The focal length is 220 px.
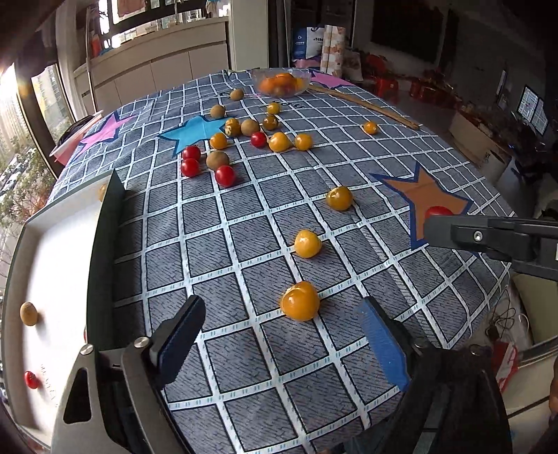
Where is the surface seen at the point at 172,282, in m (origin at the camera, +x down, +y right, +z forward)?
(0.033, -0.083, 0.147)

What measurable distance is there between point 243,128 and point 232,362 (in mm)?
261

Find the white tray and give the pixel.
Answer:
(63, 251)

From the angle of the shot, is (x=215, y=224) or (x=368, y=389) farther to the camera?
(x=215, y=224)

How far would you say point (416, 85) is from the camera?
7.014 ft

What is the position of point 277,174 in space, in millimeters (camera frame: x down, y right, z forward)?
(-67, -4, 217)

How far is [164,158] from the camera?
24.5 cm

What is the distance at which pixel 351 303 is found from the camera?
139 millimetres

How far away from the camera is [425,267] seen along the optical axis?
153 mm

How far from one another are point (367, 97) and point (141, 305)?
554 millimetres

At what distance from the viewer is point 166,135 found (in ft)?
0.909

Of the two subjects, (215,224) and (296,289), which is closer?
(296,289)

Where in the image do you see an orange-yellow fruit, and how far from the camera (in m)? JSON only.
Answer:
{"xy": [301, 301], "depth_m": 0.122}

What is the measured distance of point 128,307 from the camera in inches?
5.19

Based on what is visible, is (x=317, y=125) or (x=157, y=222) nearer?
(x=157, y=222)

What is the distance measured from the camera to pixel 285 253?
0.164 metres

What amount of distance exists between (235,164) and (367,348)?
8.56 inches

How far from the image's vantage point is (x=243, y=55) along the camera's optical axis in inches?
43.91
